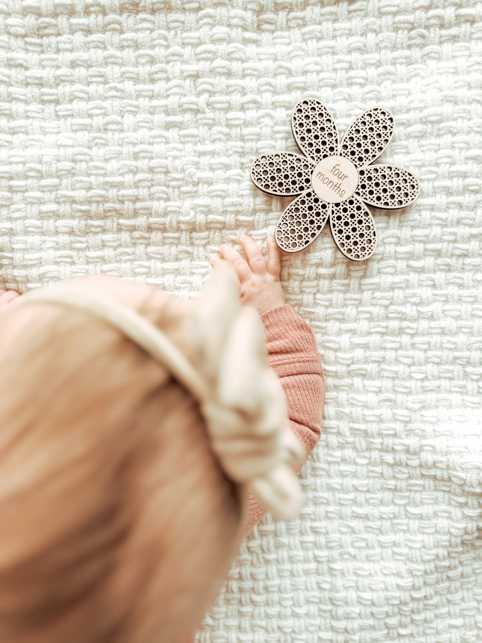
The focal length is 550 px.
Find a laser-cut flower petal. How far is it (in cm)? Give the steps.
Location: (314, 129)
Edges: (303, 99), (324, 157)
Span in the image = sqrt((324 - 303)^2 + (157 - 99)^2) = 62 px
Physical span: about 5.2 cm
Distance = focal length * physical span / span in the image = 550 * 5.2 / 62 = 46.1 cm
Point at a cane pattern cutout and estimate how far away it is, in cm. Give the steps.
Location: (335, 179)
Edges: (298, 251), (372, 107)
Span in the image = sqrt((372 - 298)^2 + (251 - 107)^2) = 162 px
Physical span: about 13.8 cm
Distance = focal length * physical span / span in the image = 550 * 13.8 / 162 = 46.9 cm
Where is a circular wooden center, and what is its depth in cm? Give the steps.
Location: (334, 179)
Edges: (320, 198), (349, 161)
Span in the image = sqrt((349 - 320)^2 + (198 - 161)^2) = 47 px
Physical span: about 4.0 cm
Distance = focal length * physical span / span in the image = 550 * 4.0 / 47 = 46.8 cm
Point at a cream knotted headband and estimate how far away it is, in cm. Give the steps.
Location: (221, 384)
Edges: (64, 287), (301, 505)
Span in the image = sqrt((301 - 64)^2 + (505 - 287)^2) = 322 px
Physical span: about 14.8 cm
Distance = focal length * physical span / span in the image = 550 * 14.8 / 322 = 25.3 cm
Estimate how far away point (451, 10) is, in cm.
46.1
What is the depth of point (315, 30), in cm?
46.4
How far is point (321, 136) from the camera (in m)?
0.469
